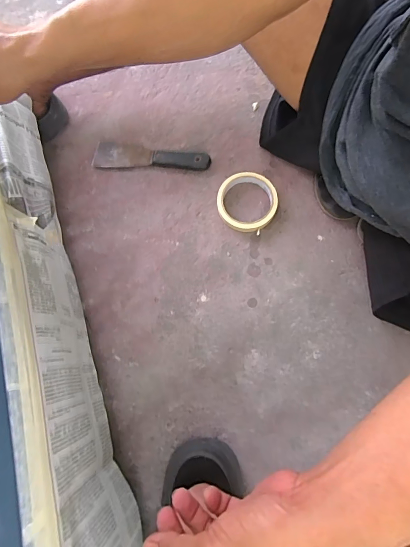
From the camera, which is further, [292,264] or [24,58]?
[292,264]

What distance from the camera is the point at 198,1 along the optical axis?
225 millimetres

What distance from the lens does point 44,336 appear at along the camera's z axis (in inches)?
13.28

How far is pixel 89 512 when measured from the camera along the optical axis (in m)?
0.341

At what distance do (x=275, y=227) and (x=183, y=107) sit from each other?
0.890ft

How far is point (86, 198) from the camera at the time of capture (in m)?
0.540

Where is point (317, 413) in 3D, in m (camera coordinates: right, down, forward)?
(0.142, 0.165, 0.462)

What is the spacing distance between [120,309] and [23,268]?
18.4 centimetres

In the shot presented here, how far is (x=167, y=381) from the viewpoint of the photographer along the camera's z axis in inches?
18.93

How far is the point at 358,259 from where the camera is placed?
1.605 ft

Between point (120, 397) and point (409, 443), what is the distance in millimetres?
346

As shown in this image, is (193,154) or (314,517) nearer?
(314,517)

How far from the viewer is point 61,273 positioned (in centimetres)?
43.3

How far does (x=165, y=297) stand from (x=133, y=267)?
66mm

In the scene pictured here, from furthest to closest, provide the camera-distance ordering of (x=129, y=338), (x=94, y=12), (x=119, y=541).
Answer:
(x=129, y=338) → (x=119, y=541) → (x=94, y=12)

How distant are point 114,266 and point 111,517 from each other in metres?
0.280

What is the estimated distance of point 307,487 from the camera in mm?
278

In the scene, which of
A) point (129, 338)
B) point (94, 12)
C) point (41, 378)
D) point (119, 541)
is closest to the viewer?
point (94, 12)

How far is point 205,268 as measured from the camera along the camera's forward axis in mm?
503

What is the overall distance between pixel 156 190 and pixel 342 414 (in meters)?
0.407

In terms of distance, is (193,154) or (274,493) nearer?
(274,493)

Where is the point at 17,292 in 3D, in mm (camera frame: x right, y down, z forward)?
(-170, 11, 318)

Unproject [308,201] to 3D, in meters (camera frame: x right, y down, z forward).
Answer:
(0.163, -0.121, 0.510)
